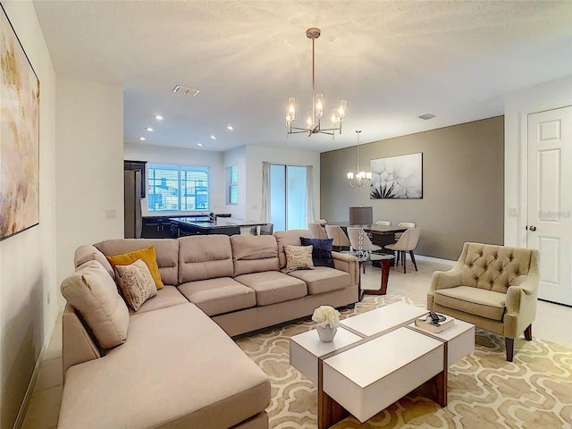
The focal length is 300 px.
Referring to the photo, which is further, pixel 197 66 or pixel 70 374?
pixel 197 66

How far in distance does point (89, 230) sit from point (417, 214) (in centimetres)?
611

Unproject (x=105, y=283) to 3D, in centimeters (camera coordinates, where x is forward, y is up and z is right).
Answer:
(187, -43, -112)

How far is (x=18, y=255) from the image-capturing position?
1900 mm

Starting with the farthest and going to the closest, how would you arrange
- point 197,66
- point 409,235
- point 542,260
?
point 409,235 → point 542,260 → point 197,66

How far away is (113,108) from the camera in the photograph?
388cm

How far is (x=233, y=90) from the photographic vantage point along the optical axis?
4102 mm

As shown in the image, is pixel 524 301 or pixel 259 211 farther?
pixel 259 211

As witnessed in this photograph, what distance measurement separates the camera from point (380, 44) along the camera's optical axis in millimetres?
2863

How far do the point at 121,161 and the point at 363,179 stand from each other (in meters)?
5.61

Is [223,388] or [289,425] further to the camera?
[289,425]

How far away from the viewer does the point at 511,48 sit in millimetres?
2967

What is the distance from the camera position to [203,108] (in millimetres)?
4895

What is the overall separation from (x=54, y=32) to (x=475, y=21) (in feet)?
11.9

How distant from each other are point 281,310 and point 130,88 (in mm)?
3450

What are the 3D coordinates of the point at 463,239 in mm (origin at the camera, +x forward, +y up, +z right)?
(5902, -499, 3476)

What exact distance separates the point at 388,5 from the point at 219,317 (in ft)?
9.46

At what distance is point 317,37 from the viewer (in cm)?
277

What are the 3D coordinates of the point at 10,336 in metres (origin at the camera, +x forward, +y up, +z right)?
(1.69, -0.69, -1.55)

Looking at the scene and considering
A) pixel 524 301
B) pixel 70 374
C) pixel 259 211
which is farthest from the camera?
pixel 259 211

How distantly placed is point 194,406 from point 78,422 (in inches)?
16.9

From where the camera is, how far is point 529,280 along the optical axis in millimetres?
2721

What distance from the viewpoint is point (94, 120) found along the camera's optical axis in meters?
3.77
